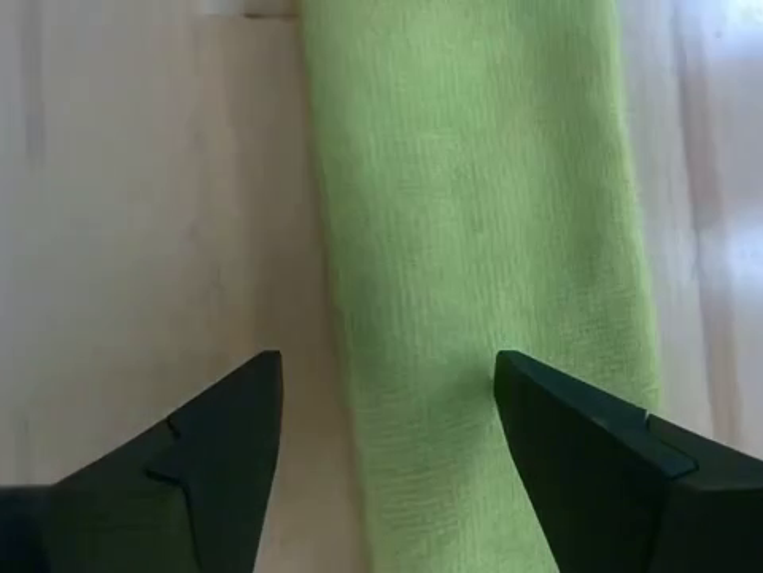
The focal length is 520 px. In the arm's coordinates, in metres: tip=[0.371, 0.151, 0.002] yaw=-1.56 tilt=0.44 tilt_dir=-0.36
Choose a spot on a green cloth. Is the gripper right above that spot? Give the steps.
Green cloth: at (485, 247)
Going straight down, the gripper lands at: (395, 367)
Offset right in the image: about 0.022 m
Offset up in the image: about 0.028 m
Image right, in the arm's axes = (cos(yaw), sin(yaw)) = (cos(-1.56), sin(-1.56)) = (0.011, -1.000)
Image up, in the arm's axes = (-sin(yaw), cos(yaw)) = (1.000, 0.011)
Move = offset right * image right + offset up * image up = 0.022 * (0.011, -1.000) + 0.028 * (1.000, 0.011) = (0.028, -0.022) m
New position = tip + move = (0.371, 0.151) + (0.028, -0.022) = (0.399, 0.129) m
Length of the move = sqrt(0.028^2 + (-0.022)^2) = 0.036 m
Lined up (within 0.02 m)? 0.036 >= 0.02, so no
